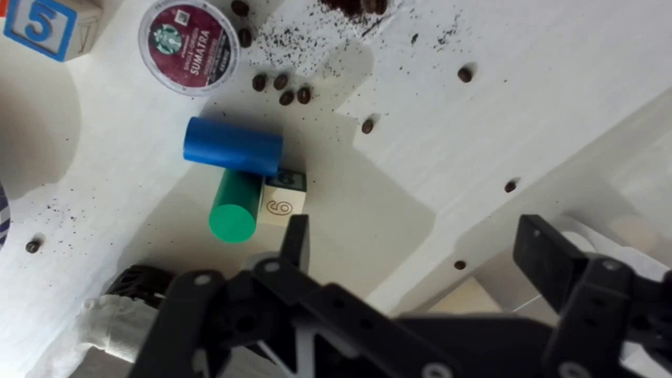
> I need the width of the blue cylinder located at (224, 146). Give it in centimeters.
2.7 centimeters
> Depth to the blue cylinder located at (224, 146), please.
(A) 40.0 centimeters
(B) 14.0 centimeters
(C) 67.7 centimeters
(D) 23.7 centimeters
D
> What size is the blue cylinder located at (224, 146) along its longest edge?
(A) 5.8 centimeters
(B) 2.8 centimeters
A
